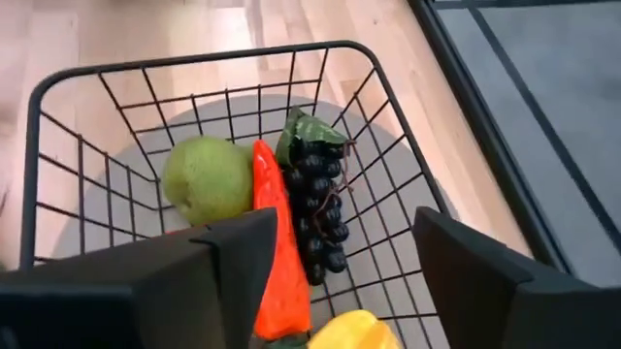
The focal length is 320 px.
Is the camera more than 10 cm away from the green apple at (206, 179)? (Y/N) Y.
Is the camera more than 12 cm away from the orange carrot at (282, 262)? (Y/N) Y.
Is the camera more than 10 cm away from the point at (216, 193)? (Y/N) Y.
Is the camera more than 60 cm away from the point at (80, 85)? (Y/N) N.
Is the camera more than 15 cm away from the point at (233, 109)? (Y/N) Y.
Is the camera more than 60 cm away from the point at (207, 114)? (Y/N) N.
